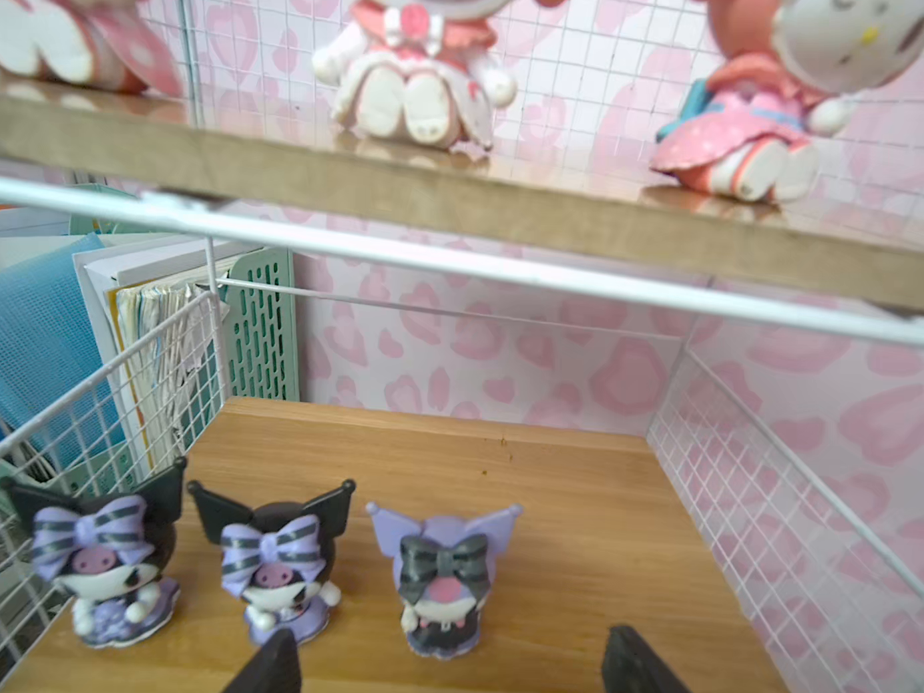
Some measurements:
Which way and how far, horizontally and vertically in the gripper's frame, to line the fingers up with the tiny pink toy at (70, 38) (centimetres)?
The sideways and vertical offset from the gripper's axis to the tiny pink toy at (70, 38) is 7.3 cm to the left and 10.7 cm up.
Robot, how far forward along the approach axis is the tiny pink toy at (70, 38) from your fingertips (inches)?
The remaining forward travel before the fingers are even with the tiny pink toy at (70, 38) is 1.6 in.
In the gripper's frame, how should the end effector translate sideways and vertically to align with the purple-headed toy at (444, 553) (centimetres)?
In the tool frame, pointing the fingers straight at the purple-headed toy at (444, 553) calls for a shift of 0.3 cm to the left and 2.1 cm down.
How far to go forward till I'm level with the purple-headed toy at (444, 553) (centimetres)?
The axial distance from the jaws to the purple-headed toy at (444, 553) is 4.8 cm.
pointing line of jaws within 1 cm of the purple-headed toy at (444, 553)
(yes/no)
No.
